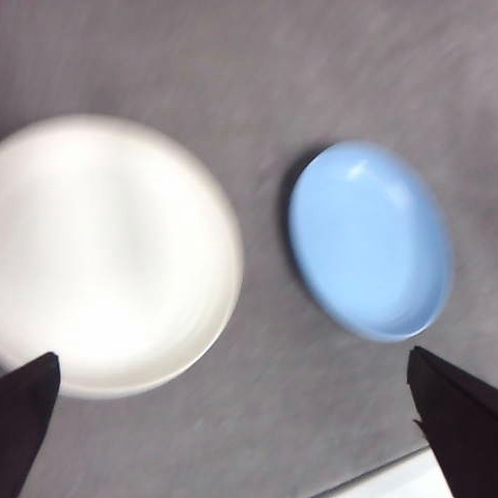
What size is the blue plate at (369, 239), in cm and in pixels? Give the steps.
Real size ≈ 20.0 cm
Edges: (325, 150), (416, 333)
Apparent size = √((416 − 325)² + (333 − 150)²) = 204 px
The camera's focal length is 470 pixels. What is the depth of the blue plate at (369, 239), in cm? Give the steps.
Distance = focal length × real size ÷ apparent size = 470 × 20.0 ÷ 204 = 46.1 cm
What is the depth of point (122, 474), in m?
0.33
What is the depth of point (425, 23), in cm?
67.7
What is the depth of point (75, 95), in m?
0.39
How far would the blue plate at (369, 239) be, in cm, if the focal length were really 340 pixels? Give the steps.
Distance = focal length × real size ÷ apparent size = 340 × 20.0 ÷ 204 = 33.3 cm
